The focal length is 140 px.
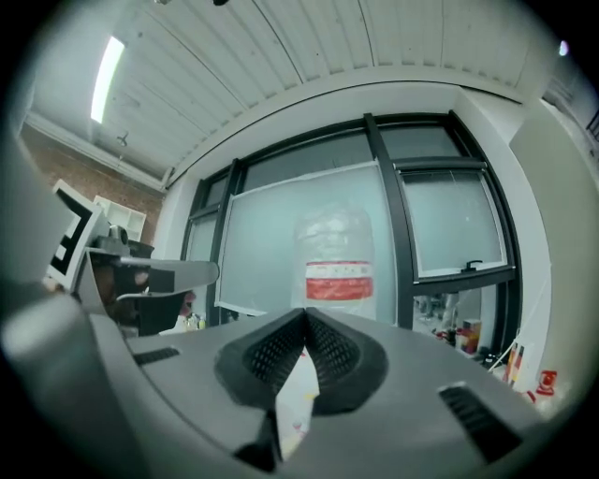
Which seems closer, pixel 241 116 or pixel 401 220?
pixel 401 220

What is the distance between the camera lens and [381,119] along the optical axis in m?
1.017

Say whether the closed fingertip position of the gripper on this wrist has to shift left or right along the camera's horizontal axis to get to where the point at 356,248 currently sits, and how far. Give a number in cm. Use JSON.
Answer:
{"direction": "right", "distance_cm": 14.2}

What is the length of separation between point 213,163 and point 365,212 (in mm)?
2245

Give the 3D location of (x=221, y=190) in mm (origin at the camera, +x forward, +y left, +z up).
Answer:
(1905, 1254, 736)

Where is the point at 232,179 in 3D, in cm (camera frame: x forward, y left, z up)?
(159.4, 90.1, 75.3)

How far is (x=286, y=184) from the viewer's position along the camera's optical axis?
1276mm

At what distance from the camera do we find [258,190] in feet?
4.647

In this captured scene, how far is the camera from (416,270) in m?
0.665

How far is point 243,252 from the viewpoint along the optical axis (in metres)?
1.289

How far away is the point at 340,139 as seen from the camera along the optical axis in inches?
50.27

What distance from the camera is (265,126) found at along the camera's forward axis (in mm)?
1244

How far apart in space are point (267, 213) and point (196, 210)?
62.59 inches

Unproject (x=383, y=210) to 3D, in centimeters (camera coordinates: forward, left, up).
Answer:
(90.1, -55.0, 20.1)

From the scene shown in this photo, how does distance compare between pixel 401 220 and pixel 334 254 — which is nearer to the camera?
pixel 334 254

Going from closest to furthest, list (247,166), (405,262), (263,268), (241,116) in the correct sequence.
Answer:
(405,262)
(263,268)
(241,116)
(247,166)

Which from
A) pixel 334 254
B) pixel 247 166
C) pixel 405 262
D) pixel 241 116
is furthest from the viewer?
pixel 247 166

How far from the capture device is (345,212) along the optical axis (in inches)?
14.88

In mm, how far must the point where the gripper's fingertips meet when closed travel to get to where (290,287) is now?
972

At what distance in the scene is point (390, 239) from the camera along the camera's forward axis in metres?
0.839

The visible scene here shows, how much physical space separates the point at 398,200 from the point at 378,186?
227 millimetres

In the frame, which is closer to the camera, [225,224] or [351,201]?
[351,201]

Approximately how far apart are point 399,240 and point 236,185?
1821 mm

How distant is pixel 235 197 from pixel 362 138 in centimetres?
153.8

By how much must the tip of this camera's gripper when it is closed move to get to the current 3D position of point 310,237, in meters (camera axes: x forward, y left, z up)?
(0.280, -0.024, 0.058)

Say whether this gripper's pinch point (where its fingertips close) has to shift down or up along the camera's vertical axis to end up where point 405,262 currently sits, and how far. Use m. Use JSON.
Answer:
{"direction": "down", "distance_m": 0.081}

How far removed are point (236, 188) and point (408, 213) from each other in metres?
1.809
